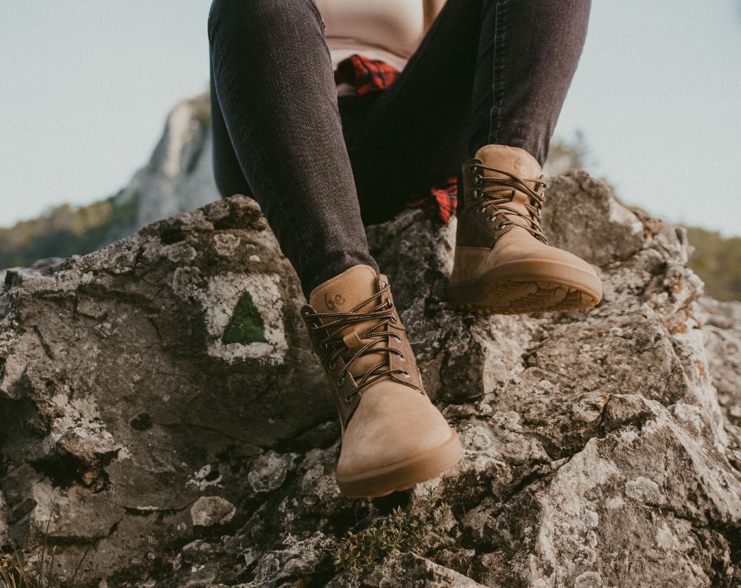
Distance of the tan leather boot at pixel [377, 387] relative to the rubber outsole at pixel [527, 287]? I need it in metres. -> 0.169
How far into the scene is the rubber outsole at pixel [527, 287], counting from the camera? I need it in metres. -> 0.597
